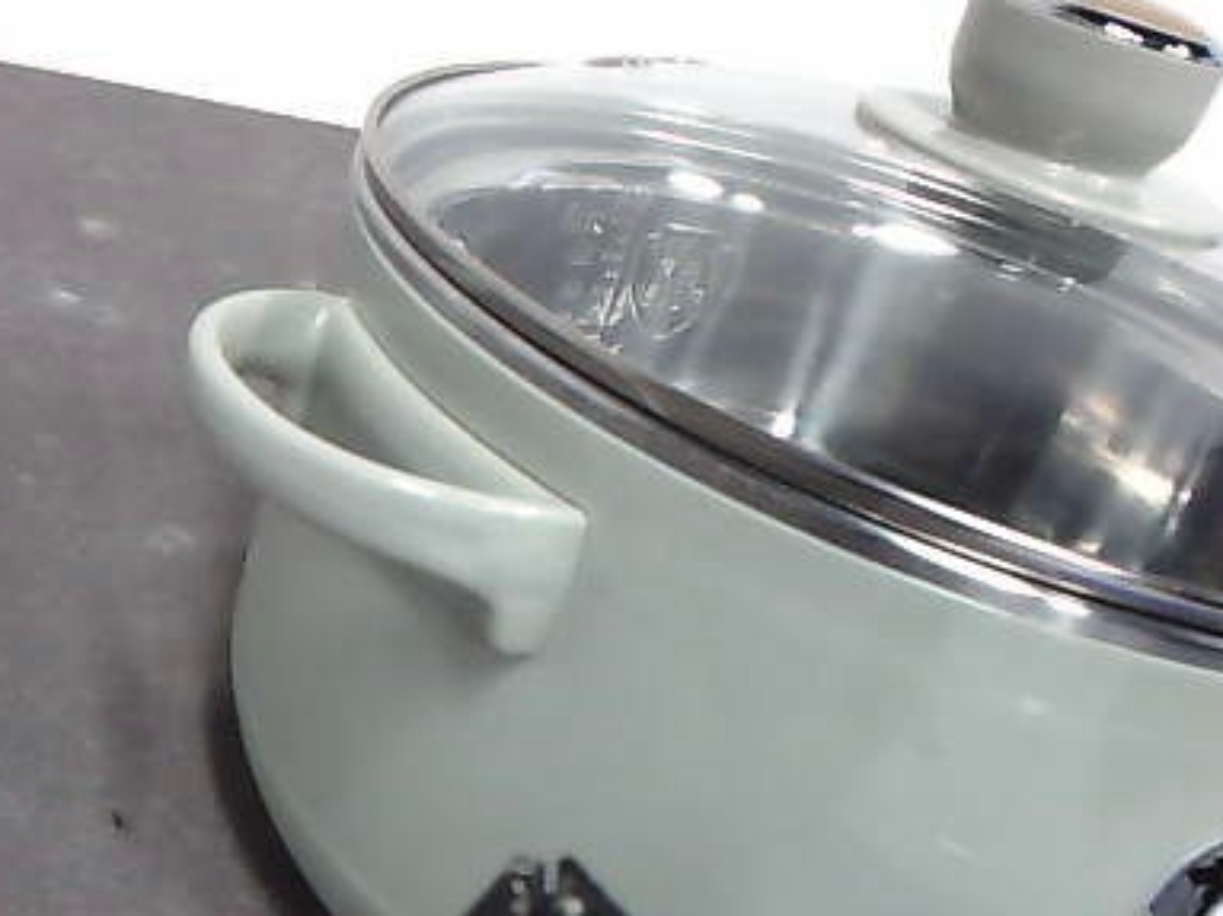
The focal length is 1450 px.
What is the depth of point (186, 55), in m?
0.737
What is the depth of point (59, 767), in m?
0.307
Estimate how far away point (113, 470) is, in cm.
40.9
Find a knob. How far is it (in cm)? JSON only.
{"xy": [1077, 71], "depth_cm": 24.3}
